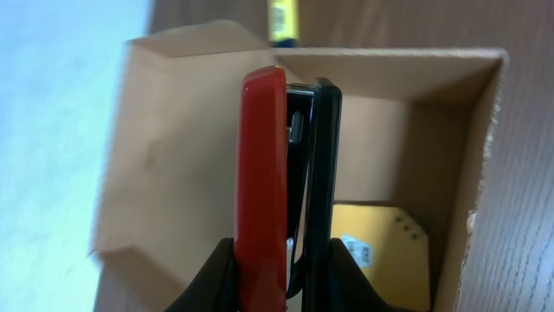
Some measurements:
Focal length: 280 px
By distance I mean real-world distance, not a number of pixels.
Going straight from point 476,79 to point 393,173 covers 0.10 m.
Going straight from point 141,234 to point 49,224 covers 0.21 m.
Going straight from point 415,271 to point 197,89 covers 0.23 m.
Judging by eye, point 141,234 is 0.26 m from the camera.
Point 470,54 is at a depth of 0.14 m.
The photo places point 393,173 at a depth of 0.24 m.
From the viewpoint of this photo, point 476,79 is 0.16 m away.
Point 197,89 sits 0.23 m from the camera.
